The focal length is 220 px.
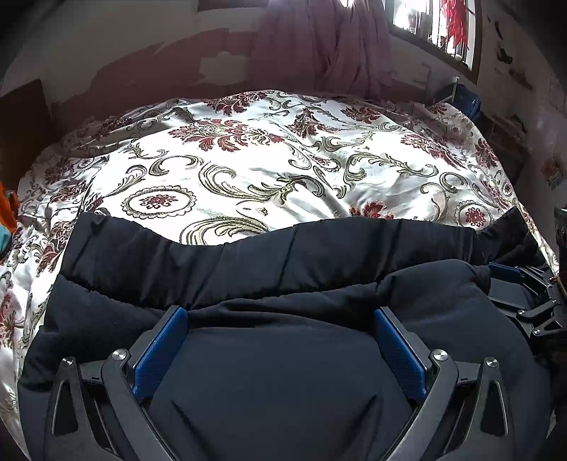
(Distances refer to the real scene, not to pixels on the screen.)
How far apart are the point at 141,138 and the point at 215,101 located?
0.364 metres

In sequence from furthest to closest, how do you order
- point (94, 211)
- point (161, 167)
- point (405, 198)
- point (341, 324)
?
1. point (405, 198)
2. point (161, 167)
3. point (94, 211)
4. point (341, 324)

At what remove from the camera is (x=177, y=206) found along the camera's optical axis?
0.638 ft

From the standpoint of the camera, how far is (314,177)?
0.312m

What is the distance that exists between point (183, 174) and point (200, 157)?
4.4 cm

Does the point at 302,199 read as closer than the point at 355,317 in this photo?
No

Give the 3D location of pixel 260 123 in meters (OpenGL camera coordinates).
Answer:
(-0.039, 0.244, -0.383)

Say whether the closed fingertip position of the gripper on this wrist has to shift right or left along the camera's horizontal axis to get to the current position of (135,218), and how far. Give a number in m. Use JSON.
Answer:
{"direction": "left", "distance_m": 0.139}

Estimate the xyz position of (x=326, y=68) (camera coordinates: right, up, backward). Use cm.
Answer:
(20.8, 79.4, -71.0)

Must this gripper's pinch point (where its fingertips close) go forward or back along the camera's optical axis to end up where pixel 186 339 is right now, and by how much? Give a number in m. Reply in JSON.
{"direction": "back", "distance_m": 0.026}

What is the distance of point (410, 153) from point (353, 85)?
74.1 centimetres

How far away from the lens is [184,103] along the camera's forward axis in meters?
0.565

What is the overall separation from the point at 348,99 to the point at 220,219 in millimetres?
887

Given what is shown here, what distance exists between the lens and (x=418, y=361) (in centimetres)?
6.2

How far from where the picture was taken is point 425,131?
71.6 centimetres

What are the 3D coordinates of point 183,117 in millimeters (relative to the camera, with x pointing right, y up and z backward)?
(-292, 390, -528)

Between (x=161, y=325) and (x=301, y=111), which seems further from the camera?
(x=301, y=111)

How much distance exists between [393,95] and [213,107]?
0.941 metres

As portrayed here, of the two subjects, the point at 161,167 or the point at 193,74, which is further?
the point at 193,74

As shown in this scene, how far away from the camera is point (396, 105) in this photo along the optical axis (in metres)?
0.831

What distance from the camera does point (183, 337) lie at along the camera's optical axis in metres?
0.102

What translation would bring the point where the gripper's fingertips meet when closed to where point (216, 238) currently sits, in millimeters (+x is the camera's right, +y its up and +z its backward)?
(-53, 42, -48)

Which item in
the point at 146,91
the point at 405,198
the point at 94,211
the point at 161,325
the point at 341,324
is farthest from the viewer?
the point at 146,91

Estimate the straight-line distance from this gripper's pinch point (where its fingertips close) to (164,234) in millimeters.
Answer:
114

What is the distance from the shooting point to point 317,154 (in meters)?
0.406

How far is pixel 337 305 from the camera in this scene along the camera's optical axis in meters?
0.115

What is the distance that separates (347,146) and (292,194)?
7.88 inches
